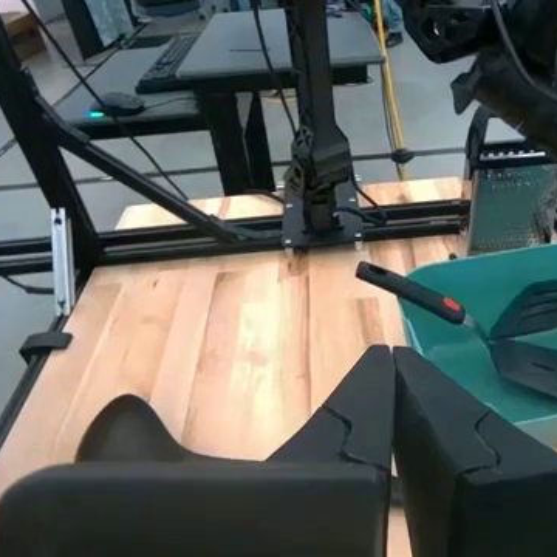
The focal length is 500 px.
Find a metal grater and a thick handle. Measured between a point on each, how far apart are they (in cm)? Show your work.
Metal grater: pixel (514, 192), depth ≈ 61.8 cm
Thick handle: pixel (390, 280), depth ≈ 49.9 cm
Gap in the image plane ≈ 19.6 cm
Depth gap = 61.8 - 49.9 = 11.9 cm
Total distance = √(gap in the image plane² + depth gap²) = √(19.6² + 11.9²) = 22.9 cm
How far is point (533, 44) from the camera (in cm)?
35.2
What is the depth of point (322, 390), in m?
0.569
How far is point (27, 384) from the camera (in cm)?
60.4
